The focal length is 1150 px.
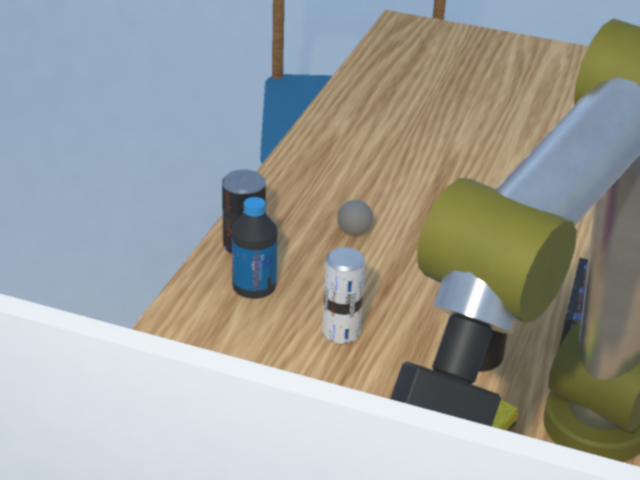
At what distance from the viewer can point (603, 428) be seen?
1.437m

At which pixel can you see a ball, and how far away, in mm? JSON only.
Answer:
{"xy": [355, 217], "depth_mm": 1791}

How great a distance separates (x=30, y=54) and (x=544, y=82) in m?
2.175

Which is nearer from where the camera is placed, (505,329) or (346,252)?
(505,329)

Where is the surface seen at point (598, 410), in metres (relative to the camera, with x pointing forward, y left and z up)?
(1.409, -0.340, -0.208)

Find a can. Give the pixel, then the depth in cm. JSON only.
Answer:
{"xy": [343, 295], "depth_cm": 155.5}

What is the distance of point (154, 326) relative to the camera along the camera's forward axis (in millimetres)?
1627

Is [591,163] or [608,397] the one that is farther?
[608,397]

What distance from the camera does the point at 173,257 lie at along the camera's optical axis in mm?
2979

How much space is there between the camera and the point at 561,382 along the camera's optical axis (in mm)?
1422

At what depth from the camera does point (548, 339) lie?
1.635 meters

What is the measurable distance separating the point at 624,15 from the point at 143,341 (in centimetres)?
377.5

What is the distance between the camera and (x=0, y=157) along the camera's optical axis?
10.999 feet

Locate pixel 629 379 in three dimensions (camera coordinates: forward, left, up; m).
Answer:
(1.375, -0.369, -0.166)

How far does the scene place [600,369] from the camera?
1.379 m

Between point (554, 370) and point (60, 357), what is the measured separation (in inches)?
27.19

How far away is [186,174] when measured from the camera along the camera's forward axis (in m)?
3.313

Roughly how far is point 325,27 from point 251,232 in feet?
8.699

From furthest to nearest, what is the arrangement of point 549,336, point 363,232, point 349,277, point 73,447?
point 363,232, point 549,336, point 349,277, point 73,447
